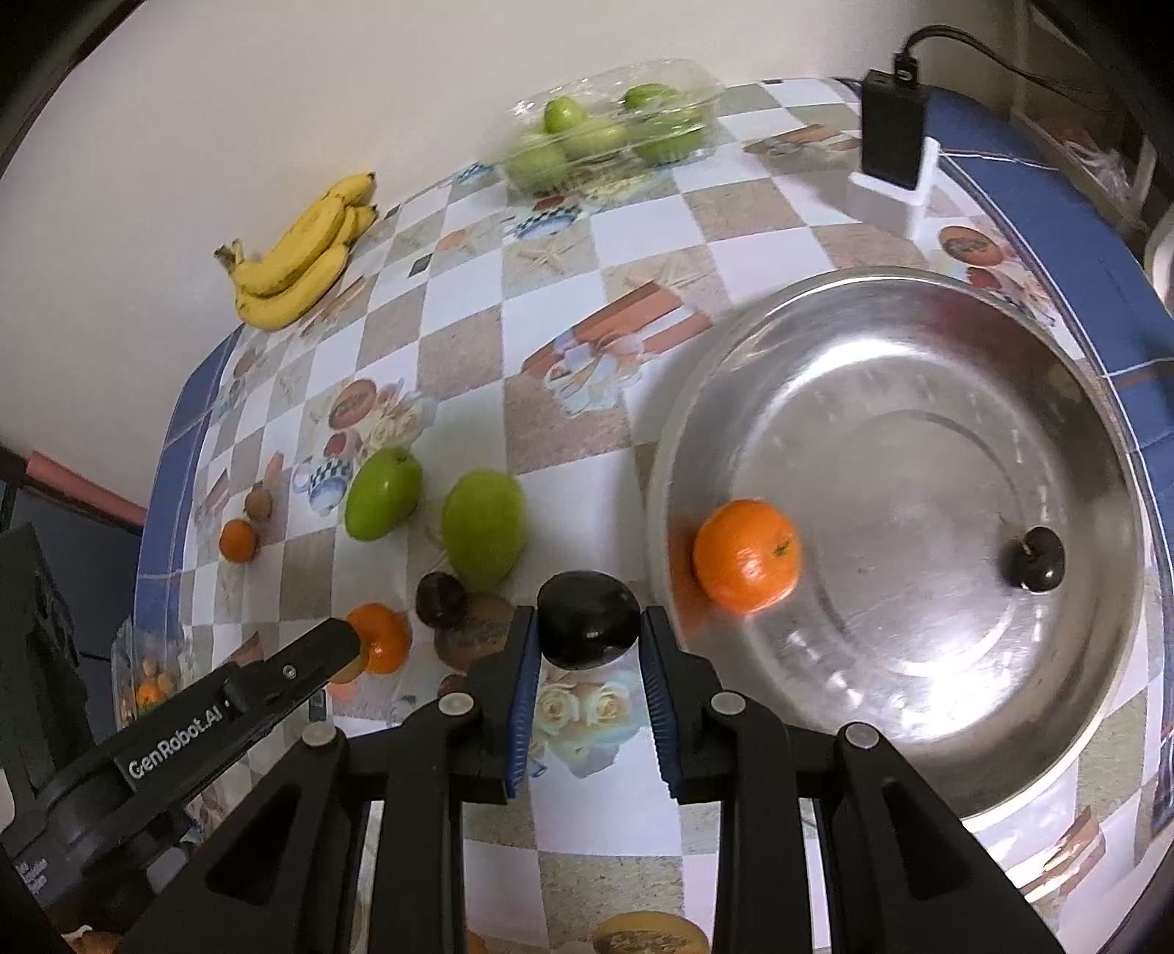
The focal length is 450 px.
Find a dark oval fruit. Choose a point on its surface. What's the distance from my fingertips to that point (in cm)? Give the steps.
Where the fingertips would meet: at (588, 629), depth ≈ 12.9 cm
Dark oval fruit: at (588, 617), depth ≈ 11.5 cm
Forward = object depth − fingertip depth = 11.5 − 12.9 = -1.4 cm
Right of the fingertips ≈ 0.0 cm
Down from the fingertips ≈ -0.7 cm
Total distance = √(forward² + right² + down²) = √((-1.4)² + 0.0² + (-0.7)²) = 1.6 cm
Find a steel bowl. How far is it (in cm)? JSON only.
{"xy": [894, 409], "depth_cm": 16.7}
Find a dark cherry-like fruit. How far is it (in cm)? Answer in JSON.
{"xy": [442, 601], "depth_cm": 19.8}
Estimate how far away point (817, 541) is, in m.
0.166
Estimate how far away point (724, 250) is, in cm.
22.5
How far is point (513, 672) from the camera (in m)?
0.088
